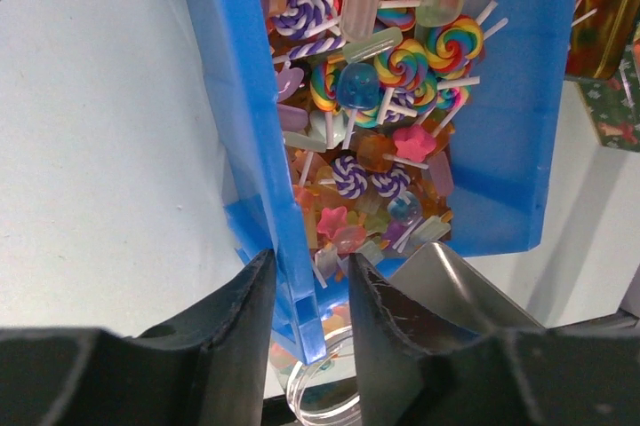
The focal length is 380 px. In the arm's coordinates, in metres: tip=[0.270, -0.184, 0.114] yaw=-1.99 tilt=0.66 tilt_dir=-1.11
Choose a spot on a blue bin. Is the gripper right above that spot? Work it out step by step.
Blue bin: at (502, 141)
Going straight down, the gripper lands at: (308, 257)
Gap right in the image: about 0.128 m
Gap up in the image: about 0.031 m
Image right, in the arm's axes = (cos(yaw), sin(yaw)) = (cos(-1.99), sin(-1.99)) = (-0.407, -0.913)
Image up, in the arm's axes = (-sin(yaw), cos(yaw)) = (0.913, -0.407)
Move = gap right * image right + gap up * image up = 0.128 * (-0.407, -0.913) + 0.031 * (0.913, -0.407) = (-0.024, -0.129) m
Target = tip + move = (0.270, -0.184) + (-0.024, -0.129) = (0.246, -0.313) m
Length of the move = sqrt((-0.024)^2 + (-0.129)^2) = 0.131 m
Lined up (within 0.02 m)? 0.131 >= 0.02, so no
